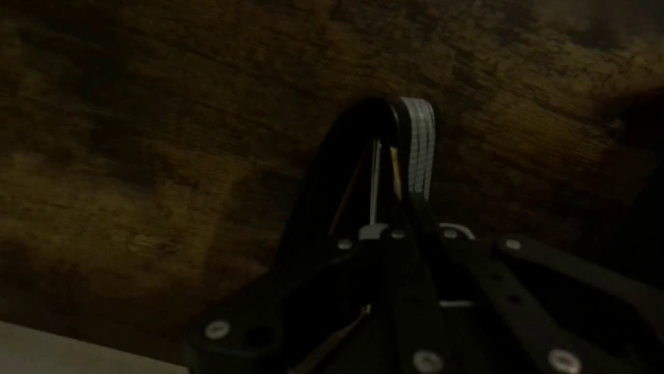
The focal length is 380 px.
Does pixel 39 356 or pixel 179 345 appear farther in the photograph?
pixel 39 356

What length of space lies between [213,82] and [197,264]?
0.122 metres

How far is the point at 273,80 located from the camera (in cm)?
23.0

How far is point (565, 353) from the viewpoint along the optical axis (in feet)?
0.232

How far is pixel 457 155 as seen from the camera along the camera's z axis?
24.6 centimetres

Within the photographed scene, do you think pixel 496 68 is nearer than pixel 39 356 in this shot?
Yes

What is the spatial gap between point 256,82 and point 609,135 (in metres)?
0.228

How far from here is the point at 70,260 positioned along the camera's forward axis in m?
0.257

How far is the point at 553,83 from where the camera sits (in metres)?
0.236

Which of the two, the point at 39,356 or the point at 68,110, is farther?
the point at 39,356

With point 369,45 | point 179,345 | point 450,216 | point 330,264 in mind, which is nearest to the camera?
point 179,345

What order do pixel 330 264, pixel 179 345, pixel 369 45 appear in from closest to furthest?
pixel 179 345
pixel 330 264
pixel 369 45

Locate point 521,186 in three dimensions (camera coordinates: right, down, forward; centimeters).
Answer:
(12.5, -0.1, 25.3)

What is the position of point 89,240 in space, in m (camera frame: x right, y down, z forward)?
(-0.163, 0.035, 0.254)

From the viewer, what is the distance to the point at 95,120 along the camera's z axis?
233 millimetres

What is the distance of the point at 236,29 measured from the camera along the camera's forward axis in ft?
0.727

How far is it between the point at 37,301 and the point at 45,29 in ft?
0.590

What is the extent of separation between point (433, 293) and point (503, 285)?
18 mm

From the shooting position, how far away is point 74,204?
247 mm

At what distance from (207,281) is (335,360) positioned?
0.207 m

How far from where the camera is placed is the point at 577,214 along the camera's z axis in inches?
10.25

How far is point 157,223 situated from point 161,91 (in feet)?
0.279

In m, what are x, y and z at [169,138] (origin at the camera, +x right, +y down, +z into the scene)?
(-0.103, -0.031, 0.237)
